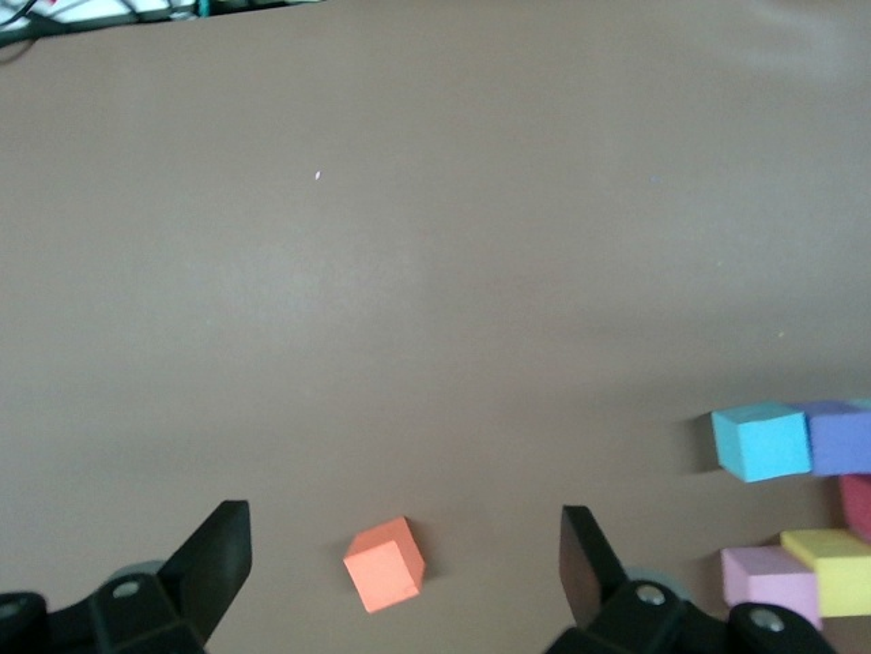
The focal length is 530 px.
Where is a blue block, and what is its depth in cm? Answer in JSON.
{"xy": [760, 439], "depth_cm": 50.1}
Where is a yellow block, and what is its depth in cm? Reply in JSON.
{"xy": [836, 555], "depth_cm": 51.5}
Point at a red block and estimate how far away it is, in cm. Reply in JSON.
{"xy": [385, 564], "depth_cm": 53.9}
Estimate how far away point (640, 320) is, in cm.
55.9
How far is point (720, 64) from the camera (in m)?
0.534
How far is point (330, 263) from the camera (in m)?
0.579
